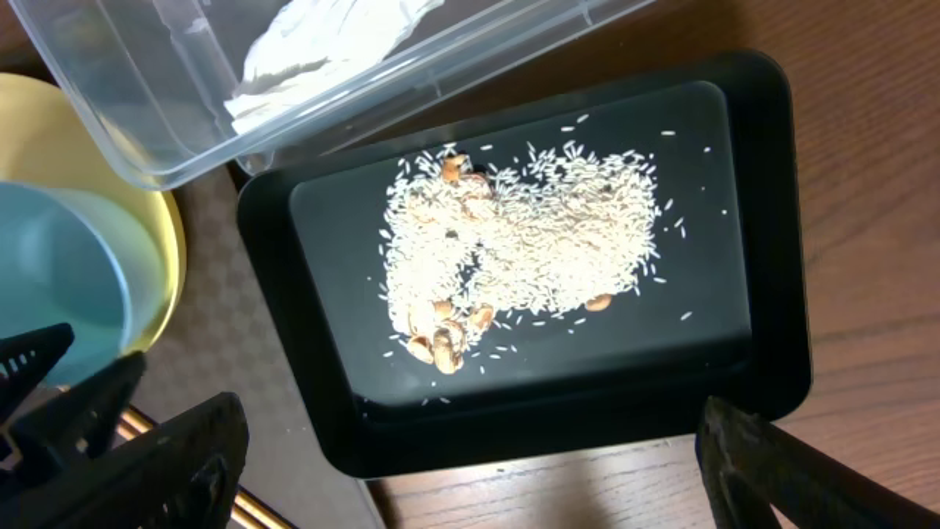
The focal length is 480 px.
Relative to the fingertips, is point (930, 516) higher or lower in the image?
lower
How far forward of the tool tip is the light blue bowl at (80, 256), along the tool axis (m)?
0.20 m
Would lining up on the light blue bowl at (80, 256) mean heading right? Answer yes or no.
no
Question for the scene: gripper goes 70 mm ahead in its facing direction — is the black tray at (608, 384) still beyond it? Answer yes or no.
yes
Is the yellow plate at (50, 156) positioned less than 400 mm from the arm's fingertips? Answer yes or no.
yes
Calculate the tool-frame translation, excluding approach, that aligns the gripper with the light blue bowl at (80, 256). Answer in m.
left 0.25 m; down 0.05 m
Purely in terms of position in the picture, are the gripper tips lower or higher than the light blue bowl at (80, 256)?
lower
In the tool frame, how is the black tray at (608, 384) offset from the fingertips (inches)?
right 3 in; down 5 in; forward 6 in
